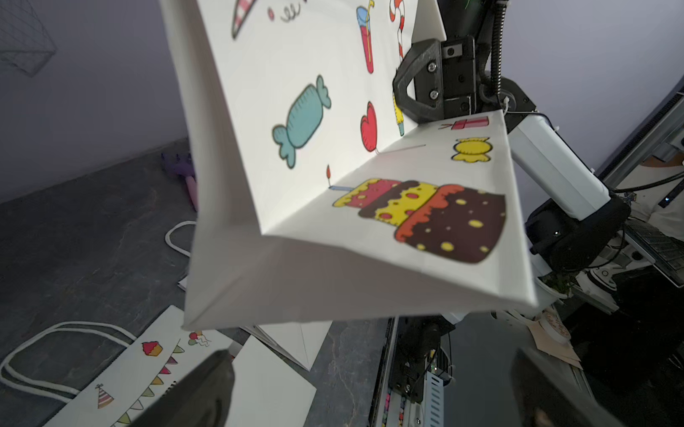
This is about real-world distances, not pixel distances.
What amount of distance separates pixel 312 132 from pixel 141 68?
0.73m

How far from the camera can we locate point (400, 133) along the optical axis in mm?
191

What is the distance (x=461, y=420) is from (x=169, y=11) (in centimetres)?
67.6

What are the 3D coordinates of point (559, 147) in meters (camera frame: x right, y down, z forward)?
(0.258, -0.073, 0.311)

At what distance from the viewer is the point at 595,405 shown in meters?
0.07

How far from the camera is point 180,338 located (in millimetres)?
464

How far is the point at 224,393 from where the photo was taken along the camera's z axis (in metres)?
0.10

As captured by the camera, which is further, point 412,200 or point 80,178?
point 80,178

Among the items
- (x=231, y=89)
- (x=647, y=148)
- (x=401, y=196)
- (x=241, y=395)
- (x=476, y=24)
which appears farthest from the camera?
(x=647, y=148)

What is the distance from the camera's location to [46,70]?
508mm

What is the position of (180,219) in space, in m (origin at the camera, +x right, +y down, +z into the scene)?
(-0.339, 0.011, 0.636)

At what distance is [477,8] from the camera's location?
0.25 meters

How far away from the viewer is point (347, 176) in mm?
131

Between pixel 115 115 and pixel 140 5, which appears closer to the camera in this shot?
pixel 140 5

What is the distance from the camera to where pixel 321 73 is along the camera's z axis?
0.11 metres

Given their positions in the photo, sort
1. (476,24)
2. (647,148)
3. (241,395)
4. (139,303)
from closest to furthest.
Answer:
(476,24) < (241,395) < (139,303) < (647,148)

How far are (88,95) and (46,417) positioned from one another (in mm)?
504

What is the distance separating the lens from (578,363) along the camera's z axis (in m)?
0.77

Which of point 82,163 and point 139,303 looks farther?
point 82,163

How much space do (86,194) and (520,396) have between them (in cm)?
75.5

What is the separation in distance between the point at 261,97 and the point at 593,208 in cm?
43.9

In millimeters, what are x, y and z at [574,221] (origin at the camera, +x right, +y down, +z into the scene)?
(322, 10, 365)

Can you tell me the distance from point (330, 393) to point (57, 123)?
665mm
